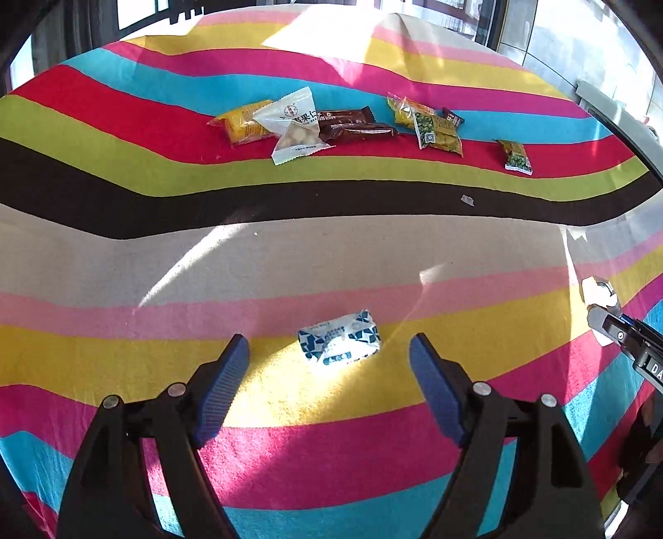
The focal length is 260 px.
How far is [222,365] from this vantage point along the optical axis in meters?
0.08

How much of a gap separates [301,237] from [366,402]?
10.7 cm

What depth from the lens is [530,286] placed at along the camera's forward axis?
0.15 metres

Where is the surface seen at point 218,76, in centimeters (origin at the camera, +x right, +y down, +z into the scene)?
(-13.0, -23.0, 21.1)

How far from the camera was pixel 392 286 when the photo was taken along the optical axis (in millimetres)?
147

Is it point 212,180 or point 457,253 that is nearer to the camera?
point 457,253

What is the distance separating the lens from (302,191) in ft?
0.63

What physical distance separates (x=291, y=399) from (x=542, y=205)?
1.112 feet

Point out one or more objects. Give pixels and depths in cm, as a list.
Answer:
- small scrap (467, 199): 20.5 cm
- striped cloth (289, 257): 15.5 cm

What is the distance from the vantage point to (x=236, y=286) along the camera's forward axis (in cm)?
14.1

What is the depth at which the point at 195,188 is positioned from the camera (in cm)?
19.0

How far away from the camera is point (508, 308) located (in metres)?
0.14

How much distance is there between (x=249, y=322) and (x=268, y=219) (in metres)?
0.08

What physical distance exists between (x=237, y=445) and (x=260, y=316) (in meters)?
0.07

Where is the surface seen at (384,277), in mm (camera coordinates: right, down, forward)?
(32, 3, 150)

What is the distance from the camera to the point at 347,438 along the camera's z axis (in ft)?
0.32

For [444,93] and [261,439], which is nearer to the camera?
[261,439]

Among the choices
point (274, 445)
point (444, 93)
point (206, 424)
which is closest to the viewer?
point (206, 424)
